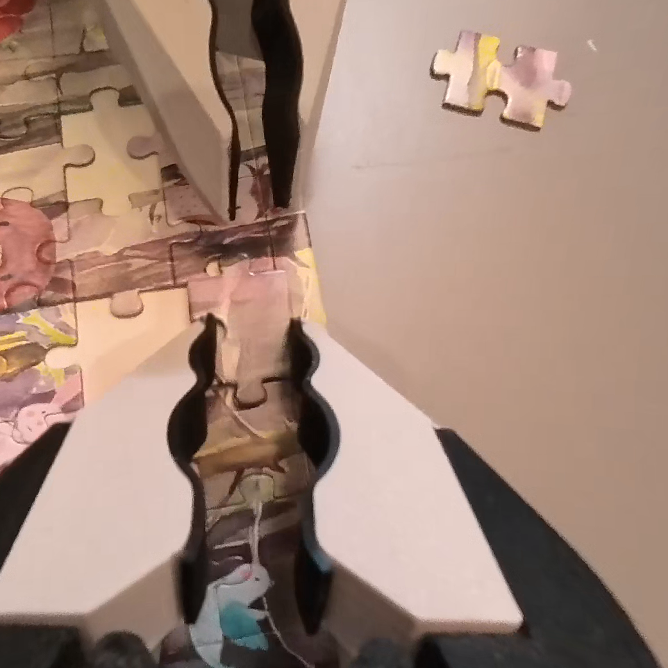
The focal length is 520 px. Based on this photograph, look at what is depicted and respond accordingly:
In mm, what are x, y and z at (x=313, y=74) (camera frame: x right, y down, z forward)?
(-7, -67, 139)

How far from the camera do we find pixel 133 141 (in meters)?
0.17

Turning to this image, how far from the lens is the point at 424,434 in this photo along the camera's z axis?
94 millimetres

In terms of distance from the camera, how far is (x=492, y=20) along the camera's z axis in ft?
0.67

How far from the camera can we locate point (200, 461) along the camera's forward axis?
0.14 m

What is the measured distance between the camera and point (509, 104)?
19.5 cm

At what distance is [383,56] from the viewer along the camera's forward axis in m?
0.19

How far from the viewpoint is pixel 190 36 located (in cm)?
11.9

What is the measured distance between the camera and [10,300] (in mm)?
147

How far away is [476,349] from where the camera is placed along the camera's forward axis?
0.550ft

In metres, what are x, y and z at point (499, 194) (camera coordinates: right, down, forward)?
(0.052, -0.045, 0.185)

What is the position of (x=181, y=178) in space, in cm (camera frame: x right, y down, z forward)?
(-5.1, -5.1, 16.8)
